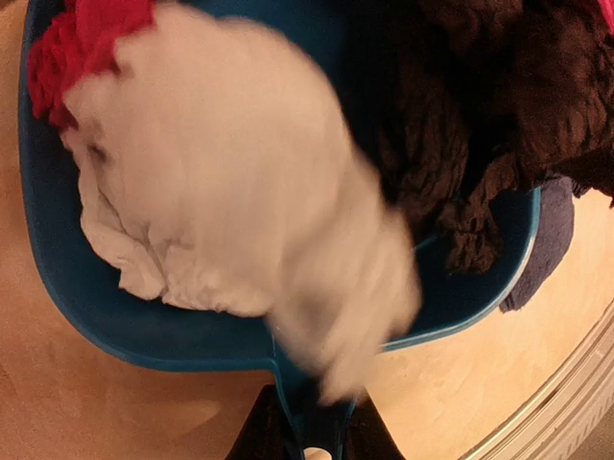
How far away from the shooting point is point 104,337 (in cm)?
6.0

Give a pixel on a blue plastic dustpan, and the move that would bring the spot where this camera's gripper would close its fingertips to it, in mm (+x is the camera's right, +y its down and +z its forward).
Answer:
(86, 287), offset (-52, -38, -29)

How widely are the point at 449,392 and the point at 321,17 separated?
0.444 ft

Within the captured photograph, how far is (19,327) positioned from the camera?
2.81 inches

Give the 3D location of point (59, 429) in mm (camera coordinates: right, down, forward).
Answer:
(-82, 66, 77)

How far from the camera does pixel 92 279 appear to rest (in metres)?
0.068

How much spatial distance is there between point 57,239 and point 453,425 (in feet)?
0.511

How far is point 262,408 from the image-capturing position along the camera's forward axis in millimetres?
78

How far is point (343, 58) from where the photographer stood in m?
0.076

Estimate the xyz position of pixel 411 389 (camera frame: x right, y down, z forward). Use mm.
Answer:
(37, 57, 110)

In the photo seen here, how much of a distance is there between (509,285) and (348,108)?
0.190ft

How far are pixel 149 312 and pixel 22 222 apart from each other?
0.046 meters

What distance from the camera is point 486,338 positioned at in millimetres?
117

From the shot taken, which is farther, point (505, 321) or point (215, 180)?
point (505, 321)

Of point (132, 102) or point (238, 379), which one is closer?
point (132, 102)

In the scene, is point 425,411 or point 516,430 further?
point 516,430

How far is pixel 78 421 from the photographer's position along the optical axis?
7.9 centimetres

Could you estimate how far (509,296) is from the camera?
0.112m
